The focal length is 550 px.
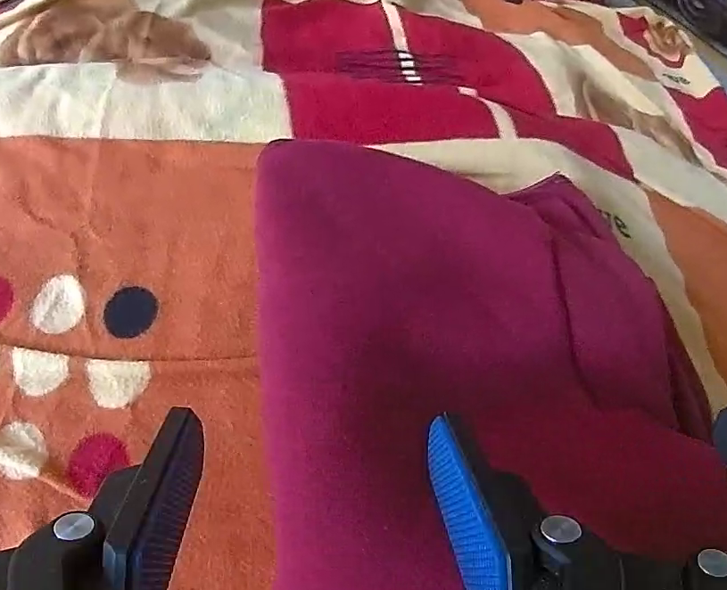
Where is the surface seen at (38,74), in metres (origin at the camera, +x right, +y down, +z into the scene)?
(-0.221, -0.154, 0.309)

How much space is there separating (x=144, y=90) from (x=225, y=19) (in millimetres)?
172

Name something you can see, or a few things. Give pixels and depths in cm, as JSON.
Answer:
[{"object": "patterned blanket", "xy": [9, 211], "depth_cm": 27.4}, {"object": "dark red fleece garment", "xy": [428, 336], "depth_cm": 19.9}]

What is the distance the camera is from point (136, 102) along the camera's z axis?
0.31 meters

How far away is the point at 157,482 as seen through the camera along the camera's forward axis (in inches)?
3.41

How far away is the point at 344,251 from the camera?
218mm

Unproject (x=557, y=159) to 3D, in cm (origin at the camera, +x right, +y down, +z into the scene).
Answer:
(12.7, -8.7, 33.5)

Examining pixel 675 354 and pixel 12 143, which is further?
pixel 12 143

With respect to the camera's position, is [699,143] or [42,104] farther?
[699,143]

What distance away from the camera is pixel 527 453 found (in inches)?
6.88

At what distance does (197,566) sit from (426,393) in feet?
0.37

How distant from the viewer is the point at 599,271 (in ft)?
0.75

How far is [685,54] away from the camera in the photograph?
25.66 inches

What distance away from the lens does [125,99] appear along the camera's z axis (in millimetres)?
306

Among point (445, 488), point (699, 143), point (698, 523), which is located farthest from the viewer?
point (699, 143)

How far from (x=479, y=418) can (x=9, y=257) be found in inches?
10.12

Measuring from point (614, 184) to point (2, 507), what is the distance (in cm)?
41.6

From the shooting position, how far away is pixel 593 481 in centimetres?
16.7
